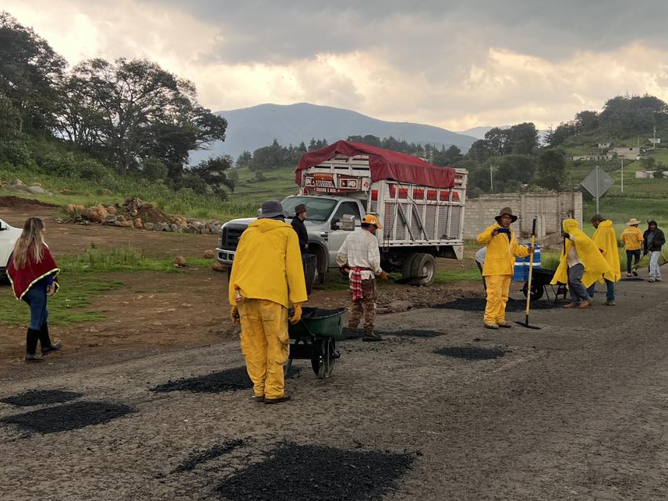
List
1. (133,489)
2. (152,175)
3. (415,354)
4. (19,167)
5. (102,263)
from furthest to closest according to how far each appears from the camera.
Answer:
(152,175)
(19,167)
(102,263)
(415,354)
(133,489)

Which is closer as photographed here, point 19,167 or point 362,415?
point 362,415

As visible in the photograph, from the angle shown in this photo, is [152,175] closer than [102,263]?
No

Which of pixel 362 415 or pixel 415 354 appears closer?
pixel 362 415

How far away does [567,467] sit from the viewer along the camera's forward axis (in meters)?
5.05

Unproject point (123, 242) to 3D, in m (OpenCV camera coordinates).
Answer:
(-6.25, -0.24, 22.36)

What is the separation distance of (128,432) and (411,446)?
2.11 m

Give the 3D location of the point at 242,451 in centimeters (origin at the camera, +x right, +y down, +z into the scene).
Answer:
(-63, 138, 526)

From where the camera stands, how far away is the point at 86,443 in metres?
5.42

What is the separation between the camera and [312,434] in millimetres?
5700

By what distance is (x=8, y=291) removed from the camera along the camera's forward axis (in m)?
13.6

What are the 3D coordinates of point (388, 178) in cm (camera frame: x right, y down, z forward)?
(117, -154, 1619)

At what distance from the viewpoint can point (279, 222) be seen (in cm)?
697

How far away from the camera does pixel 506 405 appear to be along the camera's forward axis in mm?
6659

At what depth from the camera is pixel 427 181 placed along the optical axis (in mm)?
17735

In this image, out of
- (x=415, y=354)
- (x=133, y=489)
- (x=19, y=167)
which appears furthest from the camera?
(x=19, y=167)

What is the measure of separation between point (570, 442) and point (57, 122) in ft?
197

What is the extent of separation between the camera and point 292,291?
6.81 metres

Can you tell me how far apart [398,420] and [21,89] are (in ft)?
181

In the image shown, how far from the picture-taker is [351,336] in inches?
403

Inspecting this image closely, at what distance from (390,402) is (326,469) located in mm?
1883

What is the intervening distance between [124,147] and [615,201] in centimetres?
4942

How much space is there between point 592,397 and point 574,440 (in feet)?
4.84
